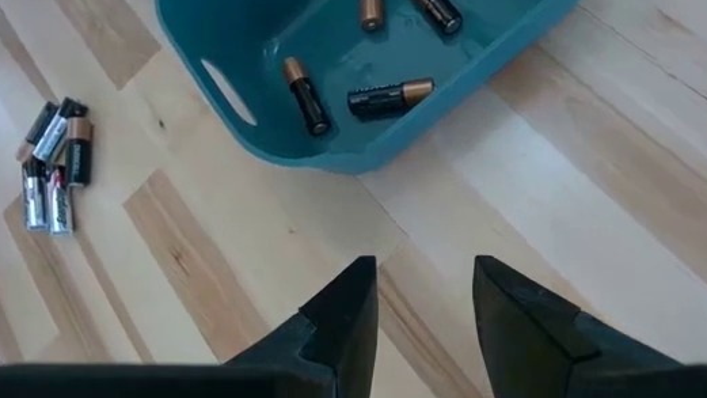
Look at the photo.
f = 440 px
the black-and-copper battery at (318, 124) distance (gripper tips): 16 cm.
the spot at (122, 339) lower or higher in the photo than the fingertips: Lower.
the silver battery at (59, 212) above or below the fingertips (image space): Above.
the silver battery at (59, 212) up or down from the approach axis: Down.
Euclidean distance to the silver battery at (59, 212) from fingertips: 30 cm.
